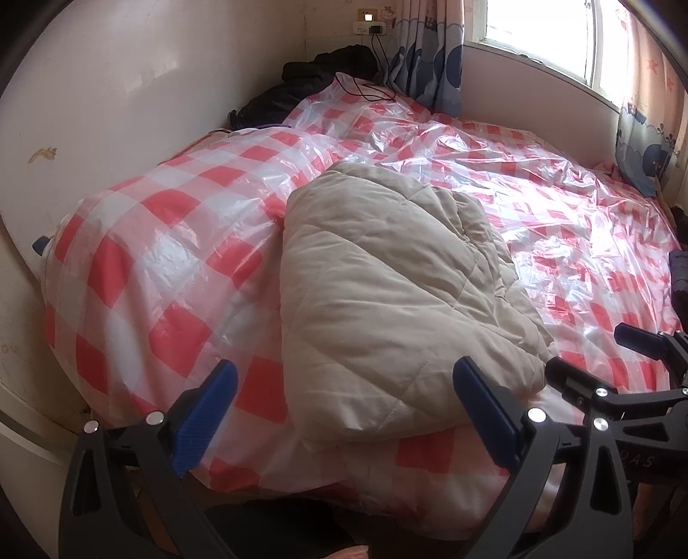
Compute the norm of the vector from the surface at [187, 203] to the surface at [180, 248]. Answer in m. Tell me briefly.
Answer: I'd say 0.067 m.
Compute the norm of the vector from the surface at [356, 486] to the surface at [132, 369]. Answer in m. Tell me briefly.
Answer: I'd say 0.233 m.
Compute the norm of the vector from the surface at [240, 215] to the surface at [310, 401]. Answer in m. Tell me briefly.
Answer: I'd say 0.250 m.
